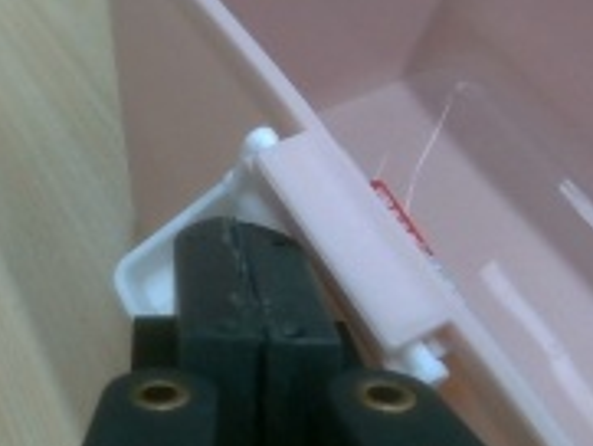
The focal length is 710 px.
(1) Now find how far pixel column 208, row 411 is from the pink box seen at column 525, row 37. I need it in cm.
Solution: 23.2 centimetres
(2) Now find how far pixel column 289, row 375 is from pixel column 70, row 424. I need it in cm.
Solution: 14.2 centimetres
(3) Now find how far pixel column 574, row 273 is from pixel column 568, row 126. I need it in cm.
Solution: 5.2 centimetres
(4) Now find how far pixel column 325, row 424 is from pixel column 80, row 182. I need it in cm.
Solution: 18.9 centimetres
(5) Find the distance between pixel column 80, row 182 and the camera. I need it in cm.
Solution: 23.9 centimetres
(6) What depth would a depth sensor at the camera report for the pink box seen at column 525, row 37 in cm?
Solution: 26.5 centimetres
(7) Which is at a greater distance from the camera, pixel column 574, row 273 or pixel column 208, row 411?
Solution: Pixel column 574, row 273
